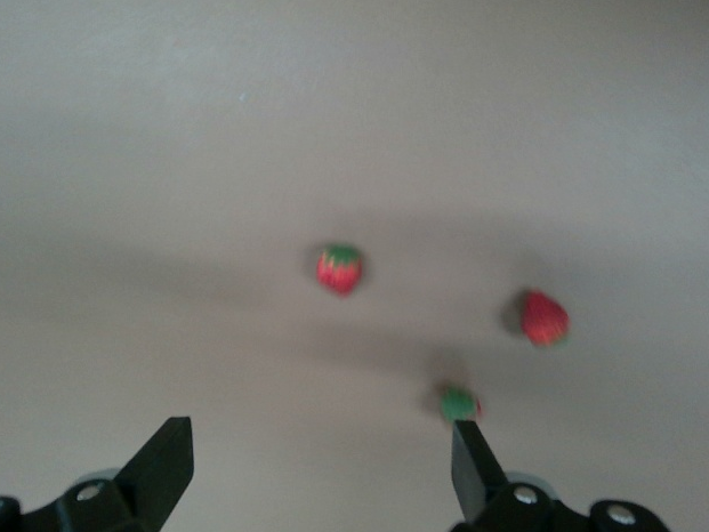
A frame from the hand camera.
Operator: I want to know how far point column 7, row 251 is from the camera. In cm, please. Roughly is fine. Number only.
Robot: 32
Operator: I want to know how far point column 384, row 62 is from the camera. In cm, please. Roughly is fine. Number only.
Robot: 28
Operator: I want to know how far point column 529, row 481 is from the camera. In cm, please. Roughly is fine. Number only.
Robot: 37
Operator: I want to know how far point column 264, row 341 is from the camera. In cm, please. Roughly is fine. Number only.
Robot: 34
